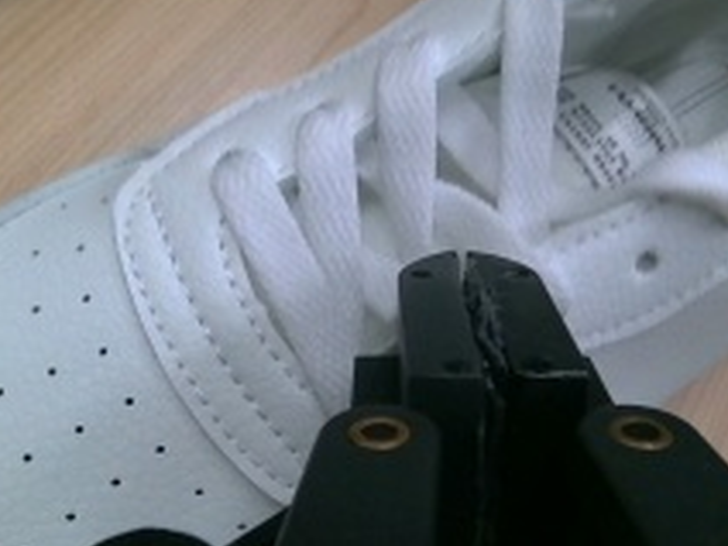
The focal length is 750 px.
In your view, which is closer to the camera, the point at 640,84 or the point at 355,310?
the point at 355,310

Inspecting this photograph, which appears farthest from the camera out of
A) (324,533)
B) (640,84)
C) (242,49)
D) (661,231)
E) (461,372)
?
(242,49)

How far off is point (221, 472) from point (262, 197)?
0.049 m

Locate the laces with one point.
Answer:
[348,211]

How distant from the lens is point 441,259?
0.110m

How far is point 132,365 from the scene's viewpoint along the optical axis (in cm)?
13.0

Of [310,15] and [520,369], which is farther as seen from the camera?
[310,15]

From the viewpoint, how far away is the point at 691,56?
165mm

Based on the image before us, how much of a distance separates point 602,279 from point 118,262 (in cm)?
8.3

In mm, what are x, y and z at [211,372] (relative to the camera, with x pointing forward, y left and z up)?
(126, 26, -17)

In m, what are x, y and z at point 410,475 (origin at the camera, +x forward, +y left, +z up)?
(0.066, -0.004, -0.018)

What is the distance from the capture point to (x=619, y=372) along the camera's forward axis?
0.478ft

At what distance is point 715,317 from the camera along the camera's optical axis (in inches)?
5.53

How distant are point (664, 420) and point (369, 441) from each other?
1.18 inches

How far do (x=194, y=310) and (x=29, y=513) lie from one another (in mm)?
43

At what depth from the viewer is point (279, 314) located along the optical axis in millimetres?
120

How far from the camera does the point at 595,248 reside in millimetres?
120

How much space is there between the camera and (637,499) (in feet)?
0.203
